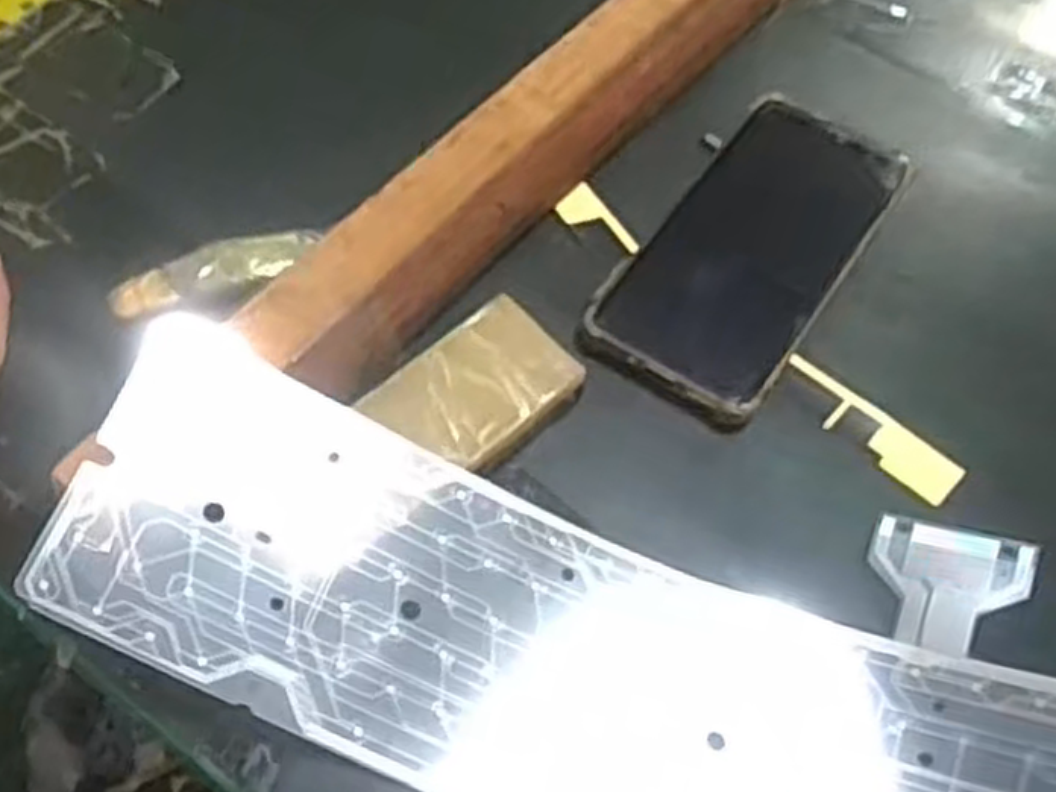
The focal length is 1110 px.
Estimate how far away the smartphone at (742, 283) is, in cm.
46.6
